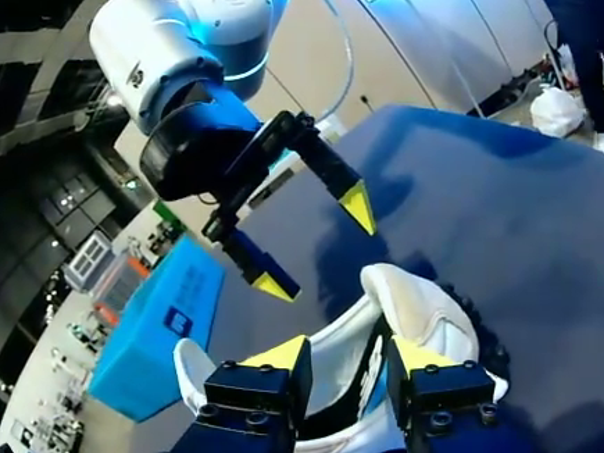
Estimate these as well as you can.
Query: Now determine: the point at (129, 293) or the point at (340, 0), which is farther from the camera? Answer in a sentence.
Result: The point at (129, 293) is deeper.
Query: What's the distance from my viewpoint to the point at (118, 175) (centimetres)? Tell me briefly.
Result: 632.4 cm.
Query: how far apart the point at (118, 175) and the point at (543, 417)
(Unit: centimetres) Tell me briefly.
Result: Roughly 800.0 cm.
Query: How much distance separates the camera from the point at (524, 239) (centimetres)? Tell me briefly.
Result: About 20.8 cm.
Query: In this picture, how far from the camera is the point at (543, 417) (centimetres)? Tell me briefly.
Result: Estimated at 10.4 cm.
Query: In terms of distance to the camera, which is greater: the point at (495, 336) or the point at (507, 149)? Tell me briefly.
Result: The point at (507, 149), by depth.
